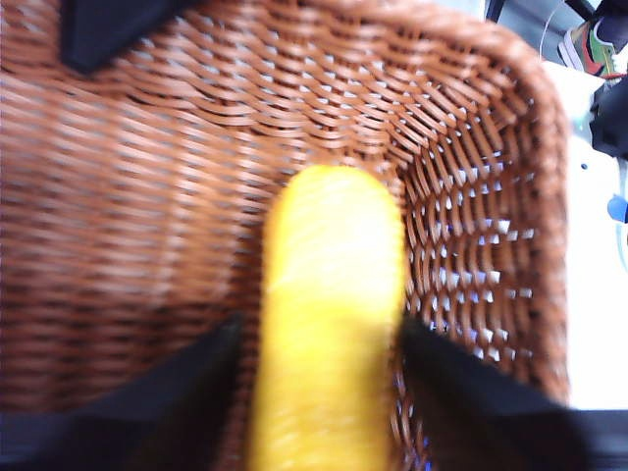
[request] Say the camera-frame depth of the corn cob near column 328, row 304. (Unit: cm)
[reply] 11.8
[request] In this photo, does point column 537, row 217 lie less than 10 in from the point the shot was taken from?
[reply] yep
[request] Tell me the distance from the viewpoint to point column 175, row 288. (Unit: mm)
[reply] 161
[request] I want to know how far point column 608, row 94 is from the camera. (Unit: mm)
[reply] 311
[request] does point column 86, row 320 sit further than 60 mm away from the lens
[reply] yep
